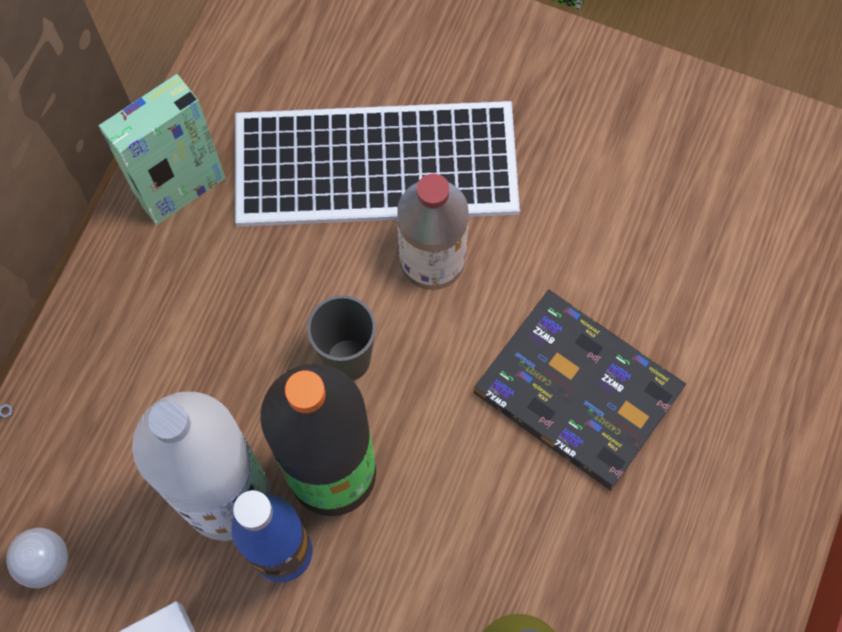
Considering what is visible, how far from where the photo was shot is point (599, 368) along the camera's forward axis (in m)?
1.32

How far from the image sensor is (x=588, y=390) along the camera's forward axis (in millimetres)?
1312

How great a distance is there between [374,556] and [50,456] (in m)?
0.34

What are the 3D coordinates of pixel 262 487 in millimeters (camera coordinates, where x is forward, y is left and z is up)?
(1243, 150, -163)

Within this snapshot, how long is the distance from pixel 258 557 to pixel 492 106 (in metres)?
0.57

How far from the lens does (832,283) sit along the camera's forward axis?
1373 mm

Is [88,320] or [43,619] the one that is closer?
[43,619]

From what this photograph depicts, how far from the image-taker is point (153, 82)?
7.767 feet

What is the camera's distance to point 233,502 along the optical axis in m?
1.16

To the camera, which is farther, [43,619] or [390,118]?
[390,118]

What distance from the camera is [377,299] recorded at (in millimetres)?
1370

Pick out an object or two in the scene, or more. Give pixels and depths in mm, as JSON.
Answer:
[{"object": "keyboard", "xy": [370, 161], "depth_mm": 1403}, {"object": "bottle", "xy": [432, 233], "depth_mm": 1244}]

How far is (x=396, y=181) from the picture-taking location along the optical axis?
4.577ft

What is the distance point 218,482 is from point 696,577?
19.43 inches

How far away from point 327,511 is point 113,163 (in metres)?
1.23

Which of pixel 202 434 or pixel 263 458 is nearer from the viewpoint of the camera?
pixel 202 434

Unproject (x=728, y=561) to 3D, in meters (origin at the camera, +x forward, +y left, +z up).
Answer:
(1.282, -0.301, -0.240)

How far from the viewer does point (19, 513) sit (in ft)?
4.27
